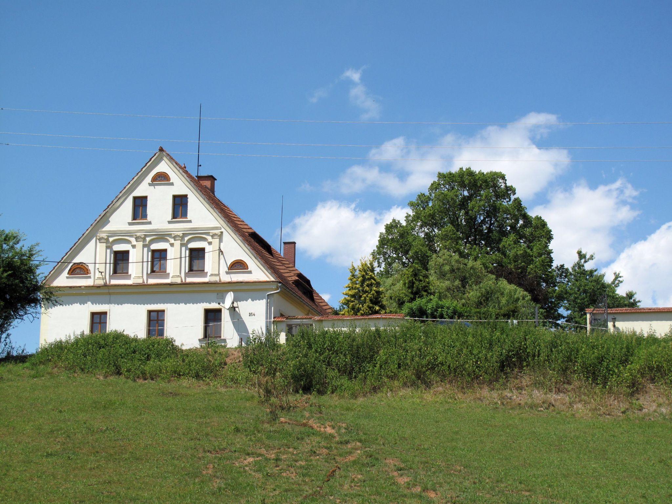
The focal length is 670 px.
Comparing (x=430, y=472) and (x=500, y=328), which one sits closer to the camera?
(x=430, y=472)

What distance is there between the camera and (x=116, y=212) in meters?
33.2

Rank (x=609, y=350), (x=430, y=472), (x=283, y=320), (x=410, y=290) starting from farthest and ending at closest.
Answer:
(x=410, y=290) > (x=283, y=320) > (x=609, y=350) > (x=430, y=472)

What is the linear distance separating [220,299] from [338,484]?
679 inches

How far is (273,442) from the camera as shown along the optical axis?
1830cm

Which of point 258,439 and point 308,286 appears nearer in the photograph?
point 258,439

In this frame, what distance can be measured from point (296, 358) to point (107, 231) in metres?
12.5

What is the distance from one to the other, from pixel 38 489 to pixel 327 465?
21.8ft

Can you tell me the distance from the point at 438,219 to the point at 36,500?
42871 mm

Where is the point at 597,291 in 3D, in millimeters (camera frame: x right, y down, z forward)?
(21303, 3200, 54469)

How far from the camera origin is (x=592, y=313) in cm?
3195

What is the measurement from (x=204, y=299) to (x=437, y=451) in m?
16.5

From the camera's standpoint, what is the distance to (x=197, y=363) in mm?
28281

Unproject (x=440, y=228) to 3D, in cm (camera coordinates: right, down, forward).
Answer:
(839, -188, 5341)

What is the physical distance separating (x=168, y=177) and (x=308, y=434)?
18.1 metres

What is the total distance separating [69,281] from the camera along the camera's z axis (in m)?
32.8

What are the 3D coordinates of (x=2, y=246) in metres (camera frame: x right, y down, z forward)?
(-15.13, -0.26, 30.27)

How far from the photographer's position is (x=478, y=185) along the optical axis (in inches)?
2088

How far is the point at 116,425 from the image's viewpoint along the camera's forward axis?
19406mm

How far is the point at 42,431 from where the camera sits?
1850 centimetres

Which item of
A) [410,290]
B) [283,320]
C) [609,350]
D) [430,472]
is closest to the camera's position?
[430,472]

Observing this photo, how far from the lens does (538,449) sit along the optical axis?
61.3 feet

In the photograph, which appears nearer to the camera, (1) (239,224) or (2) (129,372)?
(2) (129,372)
